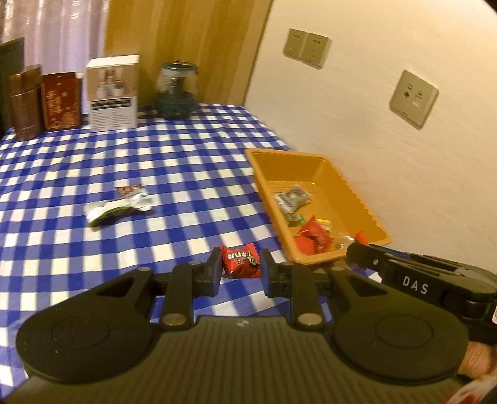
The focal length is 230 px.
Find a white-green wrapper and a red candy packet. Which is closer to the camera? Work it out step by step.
White-green wrapper: pixel (119, 209), depth ≈ 33.2 cm
Red candy packet: pixel (241, 260), depth ≈ 14.0 cm
Depths: 14.0 < 33.2
Closer: red candy packet
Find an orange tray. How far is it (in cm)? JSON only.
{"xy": [317, 161], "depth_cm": 52.0}
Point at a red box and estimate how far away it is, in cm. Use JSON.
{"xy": [61, 100], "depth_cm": 43.1}
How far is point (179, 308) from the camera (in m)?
0.066
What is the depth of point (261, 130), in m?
0.704
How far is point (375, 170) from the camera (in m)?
0.433
